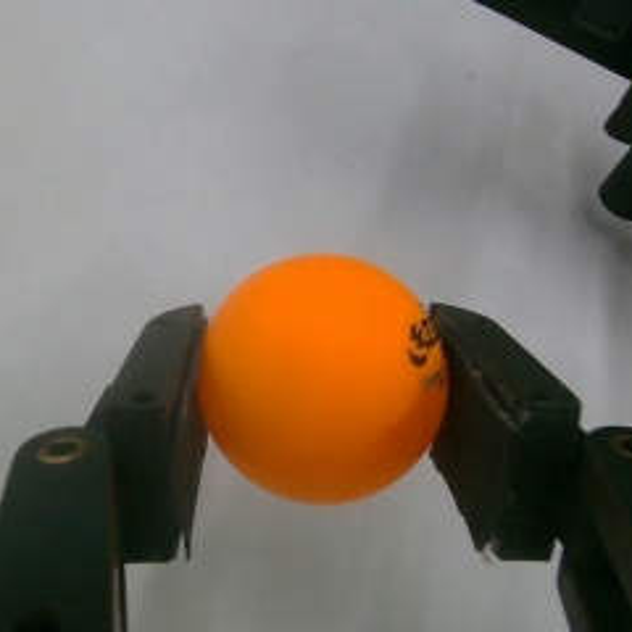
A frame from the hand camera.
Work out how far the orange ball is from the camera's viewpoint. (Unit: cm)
It's roughly 6.9cm from the lens.

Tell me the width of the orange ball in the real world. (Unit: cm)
I'd estimate 3.5cm.

